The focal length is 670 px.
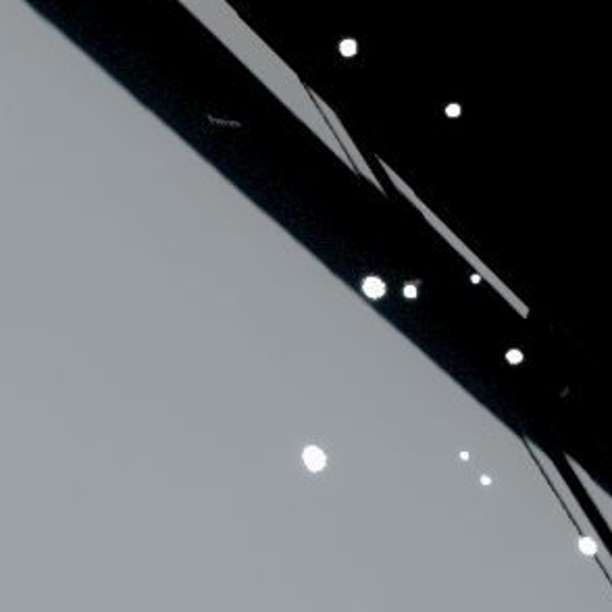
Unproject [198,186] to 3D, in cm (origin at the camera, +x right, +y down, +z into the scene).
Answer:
(-110, -120, 649)

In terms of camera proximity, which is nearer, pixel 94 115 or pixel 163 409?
pixel 163 409

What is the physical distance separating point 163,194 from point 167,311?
131cm

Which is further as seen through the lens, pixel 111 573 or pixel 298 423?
pixel 298 423

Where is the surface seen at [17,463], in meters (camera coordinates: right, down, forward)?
(-1.63, 0.88, 3.59)

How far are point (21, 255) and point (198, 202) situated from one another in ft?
7.61

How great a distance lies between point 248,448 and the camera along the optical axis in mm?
5185

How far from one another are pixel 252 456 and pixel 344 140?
6354mm

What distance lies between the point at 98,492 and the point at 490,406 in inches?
261

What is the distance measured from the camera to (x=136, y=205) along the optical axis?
5.57 metres

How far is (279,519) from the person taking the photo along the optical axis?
5091mm

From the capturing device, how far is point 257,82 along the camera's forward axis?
354 inches

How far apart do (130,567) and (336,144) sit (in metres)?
7.53

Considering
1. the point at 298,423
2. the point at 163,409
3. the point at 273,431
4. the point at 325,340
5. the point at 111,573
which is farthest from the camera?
the point at 325,340

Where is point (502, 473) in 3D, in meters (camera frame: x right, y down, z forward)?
(2.32, 2.01, 8.67)

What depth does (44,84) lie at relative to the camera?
5382 mm

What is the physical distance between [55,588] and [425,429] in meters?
4.94

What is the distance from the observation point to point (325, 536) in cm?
540

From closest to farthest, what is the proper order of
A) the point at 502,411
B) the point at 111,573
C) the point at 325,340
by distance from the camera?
1. the point at 111,573
2. the point at 325,340
3. the point at 502,411

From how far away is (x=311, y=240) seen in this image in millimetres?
7819

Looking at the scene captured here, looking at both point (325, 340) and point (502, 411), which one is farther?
point (502, 411)

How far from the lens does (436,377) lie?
28.2ft

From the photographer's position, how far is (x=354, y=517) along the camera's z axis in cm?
583
